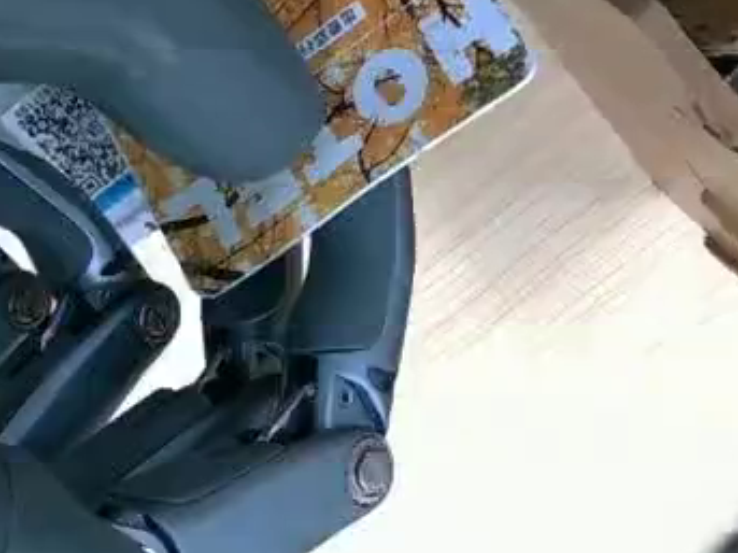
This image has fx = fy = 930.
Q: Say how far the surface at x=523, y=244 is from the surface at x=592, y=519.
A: 11.0 centimeters
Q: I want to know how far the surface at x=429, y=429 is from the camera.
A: 25.9 centimeters
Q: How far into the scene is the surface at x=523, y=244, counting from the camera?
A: 23.5 centimeters
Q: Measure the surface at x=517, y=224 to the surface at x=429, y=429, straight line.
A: 6.4 centimeters
